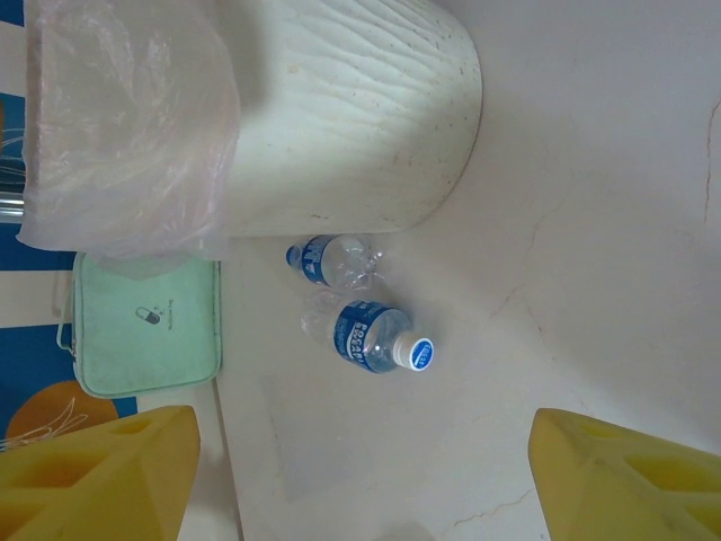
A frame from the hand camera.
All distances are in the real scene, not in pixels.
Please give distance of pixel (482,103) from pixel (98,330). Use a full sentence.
The direct distance between pixel (482,103) and pixel (98,330) works out to 64.7cm.

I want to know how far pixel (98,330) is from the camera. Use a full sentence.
In this image, the depth of pixel (98,330) is roughly 68.7cm.

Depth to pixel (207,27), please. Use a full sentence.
In camera coordinates, pixel (207,27) has a depth of 19.8cm.

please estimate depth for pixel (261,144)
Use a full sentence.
Along the camera's viewing axis, pixel (261,144) is 25.4cm out.

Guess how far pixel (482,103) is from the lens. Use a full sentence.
Pixel (482,103) has a depth from the camera of 36.3cm.

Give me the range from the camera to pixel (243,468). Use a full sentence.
The depth of pixel (243,468) is 74.9cm.

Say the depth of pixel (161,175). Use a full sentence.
The distance between the camera and pixel (161,175) comes out to 21.5cm.

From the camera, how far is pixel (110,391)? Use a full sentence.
Pixel (110,391) has a depth from the camera of 69.0cm.

